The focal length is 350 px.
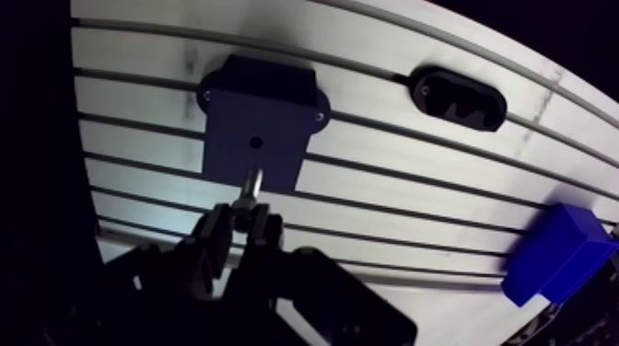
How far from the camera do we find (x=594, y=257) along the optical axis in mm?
384

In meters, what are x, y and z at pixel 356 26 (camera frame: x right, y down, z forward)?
(0.041, -0.126, 0.263)

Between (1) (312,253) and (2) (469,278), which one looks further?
(2) (469,278)

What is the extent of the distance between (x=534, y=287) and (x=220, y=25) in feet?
1.633

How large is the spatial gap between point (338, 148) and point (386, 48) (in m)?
0.108

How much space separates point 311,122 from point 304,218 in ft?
0.580

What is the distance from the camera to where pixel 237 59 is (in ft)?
0.885

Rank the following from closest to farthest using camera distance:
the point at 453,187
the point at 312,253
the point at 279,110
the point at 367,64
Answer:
the point at 312,253, the point at 279,110, the point at 367,64, the point at 453,187

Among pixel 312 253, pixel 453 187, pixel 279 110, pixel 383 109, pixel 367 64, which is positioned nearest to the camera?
pixel 312 253

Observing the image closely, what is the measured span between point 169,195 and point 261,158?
16.9cm

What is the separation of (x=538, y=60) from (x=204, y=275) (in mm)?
337

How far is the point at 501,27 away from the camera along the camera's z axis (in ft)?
0.839

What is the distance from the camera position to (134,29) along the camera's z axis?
0.260 m

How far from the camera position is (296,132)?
24.5cm

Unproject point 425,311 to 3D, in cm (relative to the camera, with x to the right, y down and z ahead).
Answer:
(19.7, 21.3, 53.2)

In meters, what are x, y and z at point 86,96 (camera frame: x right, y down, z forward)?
(-0.217, -0.085, 0.292)

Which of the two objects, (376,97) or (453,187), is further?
(453,187)

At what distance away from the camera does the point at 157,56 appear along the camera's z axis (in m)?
0.273

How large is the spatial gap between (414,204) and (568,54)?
24.2 centimetres

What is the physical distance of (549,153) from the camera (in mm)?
341

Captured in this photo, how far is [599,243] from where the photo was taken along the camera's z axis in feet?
1.244

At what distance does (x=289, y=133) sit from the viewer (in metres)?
0.246

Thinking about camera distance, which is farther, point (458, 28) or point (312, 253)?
point (458, 28)
